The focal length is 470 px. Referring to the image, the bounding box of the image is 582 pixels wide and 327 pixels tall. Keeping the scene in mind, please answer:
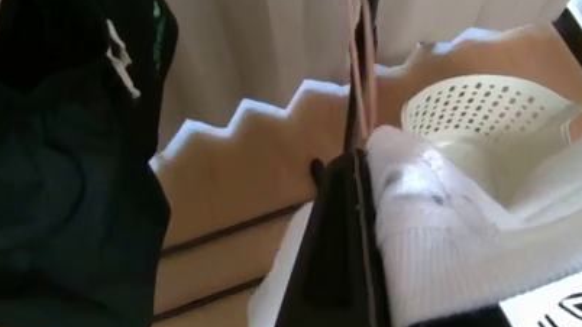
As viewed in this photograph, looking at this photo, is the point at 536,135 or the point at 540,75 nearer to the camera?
the point at 536,135

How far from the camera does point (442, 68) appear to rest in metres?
1.545

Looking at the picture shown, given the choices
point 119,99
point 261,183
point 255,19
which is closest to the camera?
point 119,99

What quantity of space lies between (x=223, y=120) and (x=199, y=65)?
0.940ft

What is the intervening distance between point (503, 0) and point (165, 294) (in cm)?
128.0

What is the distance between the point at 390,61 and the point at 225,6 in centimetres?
62.5

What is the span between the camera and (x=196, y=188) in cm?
141.1

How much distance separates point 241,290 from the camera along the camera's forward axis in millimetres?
1272

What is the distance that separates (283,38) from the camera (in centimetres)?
122.0

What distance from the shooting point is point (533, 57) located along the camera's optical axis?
154.3 cm

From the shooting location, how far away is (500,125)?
1261 millimetres

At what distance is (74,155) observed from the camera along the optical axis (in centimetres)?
44.4

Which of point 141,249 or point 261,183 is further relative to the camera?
point 261,183

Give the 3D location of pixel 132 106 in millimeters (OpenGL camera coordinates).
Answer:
(-191, 69, -606)

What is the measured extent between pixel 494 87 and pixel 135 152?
2.941ft

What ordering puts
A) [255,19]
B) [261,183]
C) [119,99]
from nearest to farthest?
1. [119,99]
2. [255,19]
3. [261,183]

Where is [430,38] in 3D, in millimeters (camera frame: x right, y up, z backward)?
(436, 389, -1456)

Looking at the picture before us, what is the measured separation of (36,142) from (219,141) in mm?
1059

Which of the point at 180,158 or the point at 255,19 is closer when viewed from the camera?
the point at 255,19

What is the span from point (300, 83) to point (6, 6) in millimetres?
1069

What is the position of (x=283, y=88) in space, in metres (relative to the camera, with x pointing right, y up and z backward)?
(-0.018, 0.215, -1.396)

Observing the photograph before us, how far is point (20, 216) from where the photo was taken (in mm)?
419

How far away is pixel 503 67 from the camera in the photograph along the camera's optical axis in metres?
1.533
